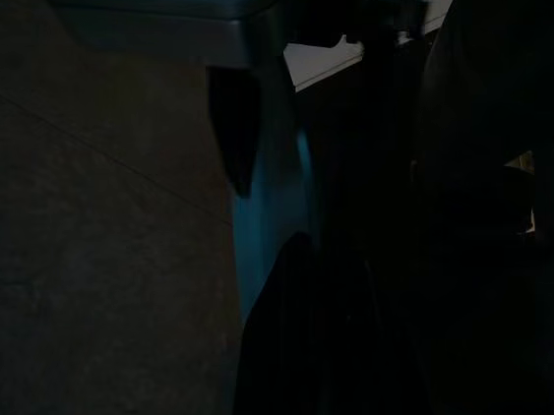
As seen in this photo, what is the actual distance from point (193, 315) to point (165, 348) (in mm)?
66

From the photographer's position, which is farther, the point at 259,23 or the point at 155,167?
the point at 155,167

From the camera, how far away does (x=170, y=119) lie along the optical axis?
58.1 cm

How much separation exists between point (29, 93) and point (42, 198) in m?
0.11

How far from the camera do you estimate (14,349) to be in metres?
0.30

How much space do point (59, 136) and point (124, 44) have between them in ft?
1.26

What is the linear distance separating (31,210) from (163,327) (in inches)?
7.56

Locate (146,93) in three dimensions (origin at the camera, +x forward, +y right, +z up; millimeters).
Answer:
(546, -181, 157)

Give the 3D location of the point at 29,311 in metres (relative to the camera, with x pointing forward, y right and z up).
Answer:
(0.323, -0.199, -0.083)

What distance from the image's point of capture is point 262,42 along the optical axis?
81 mm

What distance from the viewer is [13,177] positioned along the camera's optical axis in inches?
13.90

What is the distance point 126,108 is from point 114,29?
0.47 metres

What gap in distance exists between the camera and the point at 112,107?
0.49 meters

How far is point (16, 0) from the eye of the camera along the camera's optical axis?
1.352 ft

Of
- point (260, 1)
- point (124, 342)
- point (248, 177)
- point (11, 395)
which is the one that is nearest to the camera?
point (260, 1)

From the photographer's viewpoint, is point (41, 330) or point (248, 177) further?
point (41, 330)

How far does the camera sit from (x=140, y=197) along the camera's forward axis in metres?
0.49

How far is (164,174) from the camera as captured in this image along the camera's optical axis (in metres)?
0.54

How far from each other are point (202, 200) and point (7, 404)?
355 millimetres

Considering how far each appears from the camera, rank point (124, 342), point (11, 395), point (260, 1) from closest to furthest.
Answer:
point (260, 1) < point (11, 395) < point (124, 342)

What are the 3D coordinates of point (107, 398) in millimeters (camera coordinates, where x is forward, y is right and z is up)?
(365, -153, -173)

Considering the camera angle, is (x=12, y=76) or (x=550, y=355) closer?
(x=12, y=76)

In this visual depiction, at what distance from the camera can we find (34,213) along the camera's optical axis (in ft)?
1.18
